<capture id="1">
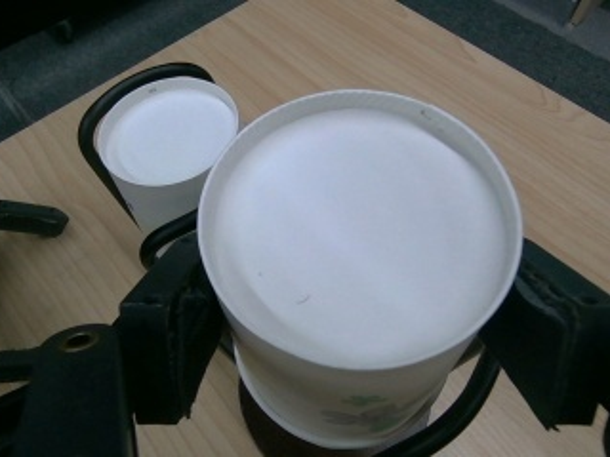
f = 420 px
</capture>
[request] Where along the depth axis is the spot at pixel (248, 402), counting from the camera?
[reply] 8.9 in
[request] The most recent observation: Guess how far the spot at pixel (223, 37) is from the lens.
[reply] 15.4 in
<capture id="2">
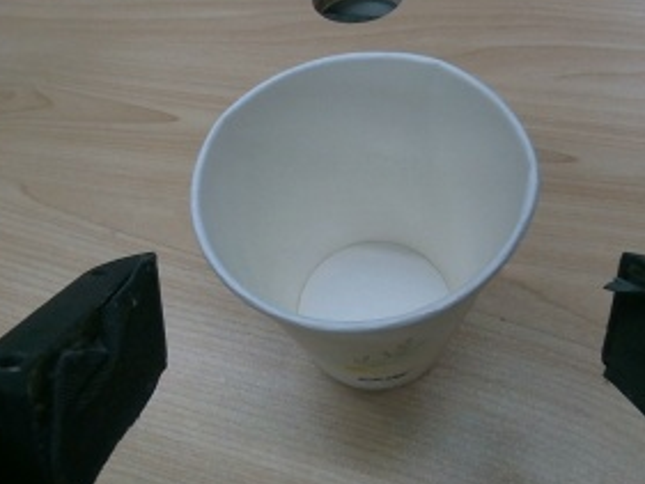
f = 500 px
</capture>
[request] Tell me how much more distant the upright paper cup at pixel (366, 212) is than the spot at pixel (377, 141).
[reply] 0.9 in
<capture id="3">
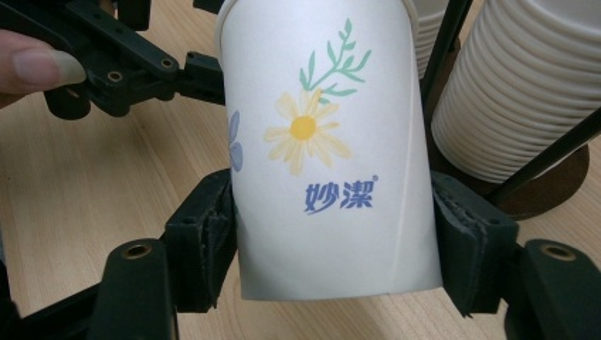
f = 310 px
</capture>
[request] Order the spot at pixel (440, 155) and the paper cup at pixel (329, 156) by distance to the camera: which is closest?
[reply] the paper cup at pixel (329, 156)
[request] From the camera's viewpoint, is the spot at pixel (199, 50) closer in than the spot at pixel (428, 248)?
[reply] no
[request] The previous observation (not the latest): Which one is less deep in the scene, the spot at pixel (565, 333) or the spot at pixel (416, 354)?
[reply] the spot at pixel (416, 354)
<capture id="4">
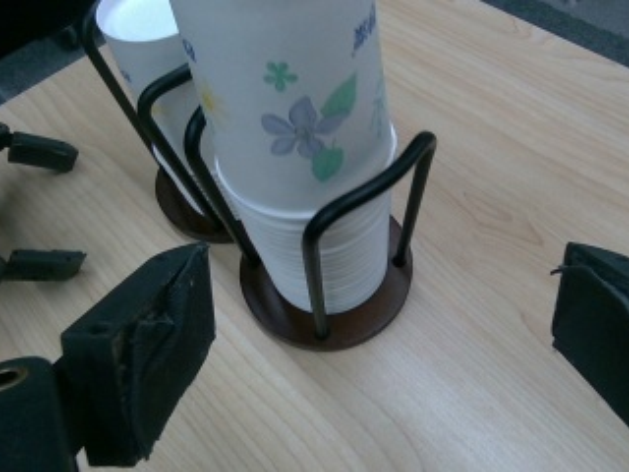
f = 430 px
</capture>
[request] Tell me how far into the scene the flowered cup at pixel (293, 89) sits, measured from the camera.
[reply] 4.8 in
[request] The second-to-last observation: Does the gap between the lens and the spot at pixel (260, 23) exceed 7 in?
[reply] no
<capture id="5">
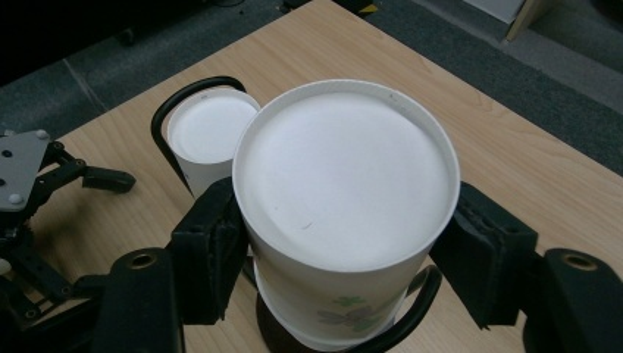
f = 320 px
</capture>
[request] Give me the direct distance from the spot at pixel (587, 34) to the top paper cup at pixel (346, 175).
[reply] 68.2 in
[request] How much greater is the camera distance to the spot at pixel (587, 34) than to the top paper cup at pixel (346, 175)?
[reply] 47.4 in
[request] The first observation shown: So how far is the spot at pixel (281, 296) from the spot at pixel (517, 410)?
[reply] 8.5 in
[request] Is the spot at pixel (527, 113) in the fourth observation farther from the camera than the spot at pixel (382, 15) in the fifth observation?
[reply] no
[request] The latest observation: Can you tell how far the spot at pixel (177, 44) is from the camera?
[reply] 53.5 in
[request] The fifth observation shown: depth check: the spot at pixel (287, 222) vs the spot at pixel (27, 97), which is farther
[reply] the spot at pixel (27, 97)
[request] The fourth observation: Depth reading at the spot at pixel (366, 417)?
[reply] 9.1 in
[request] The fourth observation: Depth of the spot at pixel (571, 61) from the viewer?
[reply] 13.3 in
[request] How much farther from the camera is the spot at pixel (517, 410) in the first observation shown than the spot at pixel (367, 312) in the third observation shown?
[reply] 2.5 in
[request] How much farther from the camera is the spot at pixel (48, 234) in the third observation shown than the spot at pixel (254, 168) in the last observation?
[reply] 4.9 in
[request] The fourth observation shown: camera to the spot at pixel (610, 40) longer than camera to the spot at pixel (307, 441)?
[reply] yes
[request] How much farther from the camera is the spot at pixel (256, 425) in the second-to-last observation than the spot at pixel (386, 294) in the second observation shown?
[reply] 2.5 in
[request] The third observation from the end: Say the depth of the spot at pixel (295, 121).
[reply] 2.9 in
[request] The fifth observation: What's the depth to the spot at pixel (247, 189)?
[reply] 3.2 in
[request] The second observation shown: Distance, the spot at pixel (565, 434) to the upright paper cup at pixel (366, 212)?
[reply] 3.6 in
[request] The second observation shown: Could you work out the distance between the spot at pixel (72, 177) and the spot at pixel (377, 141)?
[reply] 5.9 in
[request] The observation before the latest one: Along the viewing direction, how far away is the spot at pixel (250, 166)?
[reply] 5.8 in
